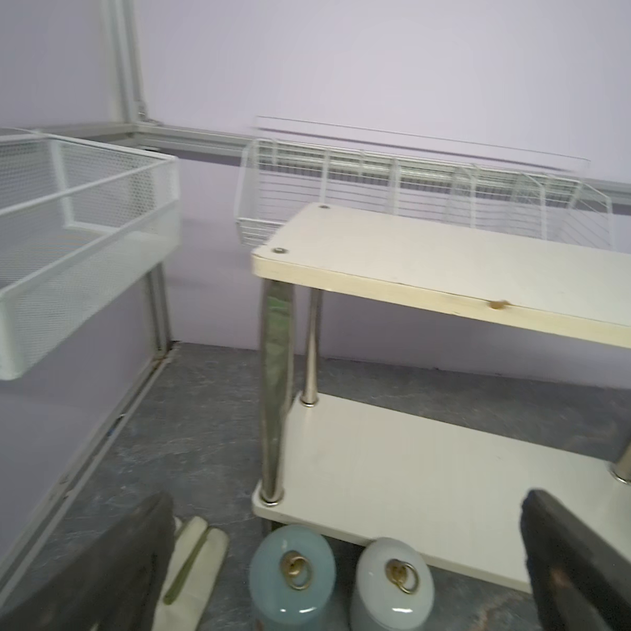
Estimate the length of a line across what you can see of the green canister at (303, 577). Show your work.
True size: about 7.9 cm
Edge pixels: (249, 577), (334, 577)
Size in pixels = 334 - 249 = 85 px
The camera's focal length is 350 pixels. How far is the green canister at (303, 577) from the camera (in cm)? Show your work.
Depth = focal length * true size / size in pixels = 350 * 7.9 / 85 = 32.5 cm
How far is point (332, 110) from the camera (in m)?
0.574
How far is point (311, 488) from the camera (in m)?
0.430
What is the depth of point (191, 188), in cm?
63.6
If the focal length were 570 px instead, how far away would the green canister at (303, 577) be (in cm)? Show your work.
Depth = focal length * true size / size in pixels = 570 * 7.9 / 85 = 53.0 cm
